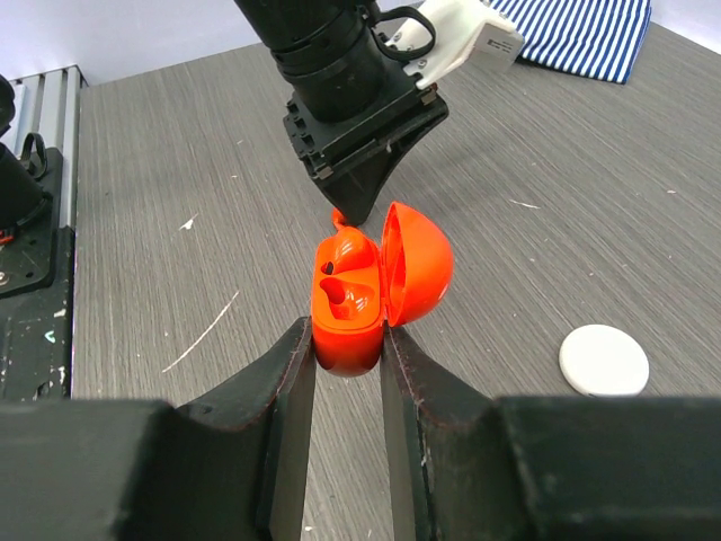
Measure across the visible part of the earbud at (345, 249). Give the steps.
Actual size ≈ 1.4 cm
Opposite edges: (341, 230), (351, 270)
Size in pixels = √((351 − 341)² + (270 − 230)²) = 41 px
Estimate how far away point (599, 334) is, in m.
0.278
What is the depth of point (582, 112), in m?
0.447
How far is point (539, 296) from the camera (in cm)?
31.5
